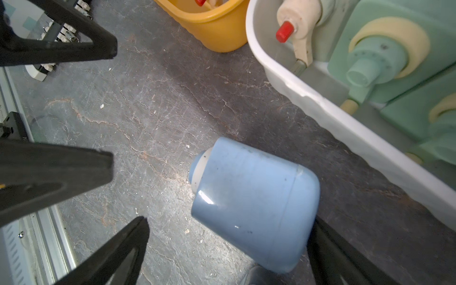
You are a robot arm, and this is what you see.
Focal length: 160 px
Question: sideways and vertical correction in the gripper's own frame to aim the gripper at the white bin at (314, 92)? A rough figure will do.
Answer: 5 centimetres right, then 7 centimetres up

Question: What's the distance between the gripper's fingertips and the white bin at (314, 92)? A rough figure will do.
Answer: approx. 9 centimetres

